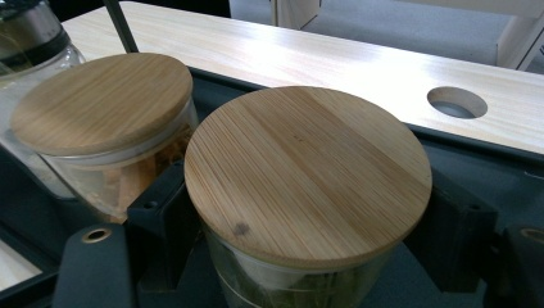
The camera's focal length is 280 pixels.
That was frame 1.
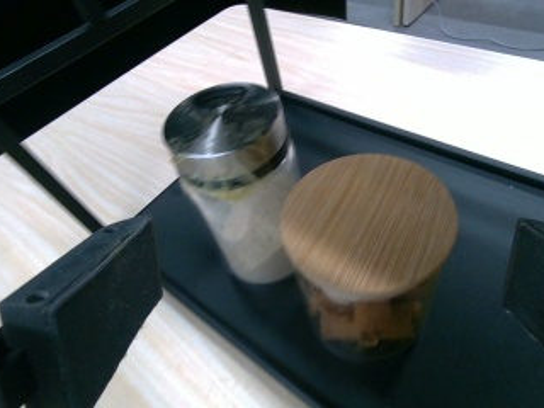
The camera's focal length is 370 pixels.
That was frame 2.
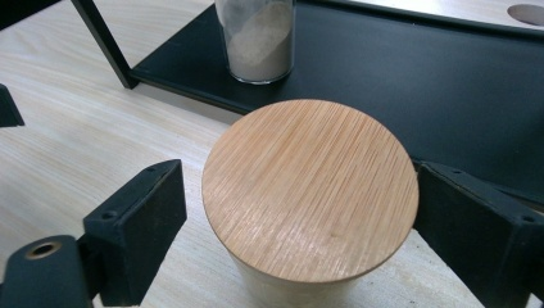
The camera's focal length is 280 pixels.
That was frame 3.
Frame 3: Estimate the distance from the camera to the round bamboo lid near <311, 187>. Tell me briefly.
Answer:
About 87 millimetres from the camera.
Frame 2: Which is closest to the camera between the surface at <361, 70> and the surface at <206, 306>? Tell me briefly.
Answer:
That's the surface at <206, 306>.
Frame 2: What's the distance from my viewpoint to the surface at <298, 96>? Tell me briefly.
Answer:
The depth is 408 millimetres.
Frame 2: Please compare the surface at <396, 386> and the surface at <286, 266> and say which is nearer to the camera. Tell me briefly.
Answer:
Pretty sure it's the surface at <396, 386>.
